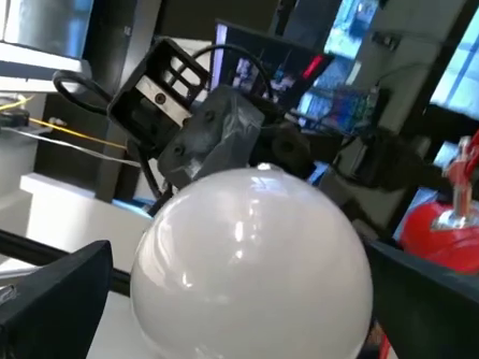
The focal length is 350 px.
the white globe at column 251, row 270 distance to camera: 78 mm
